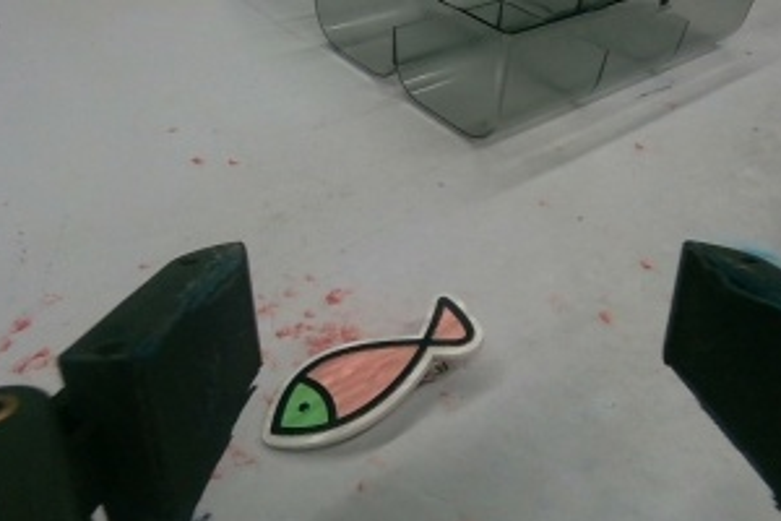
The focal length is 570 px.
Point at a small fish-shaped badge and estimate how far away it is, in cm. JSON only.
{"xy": [355, 381], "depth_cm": 13.6}
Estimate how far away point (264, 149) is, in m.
0.205
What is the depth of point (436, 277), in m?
0.169
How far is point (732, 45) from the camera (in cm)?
30.3
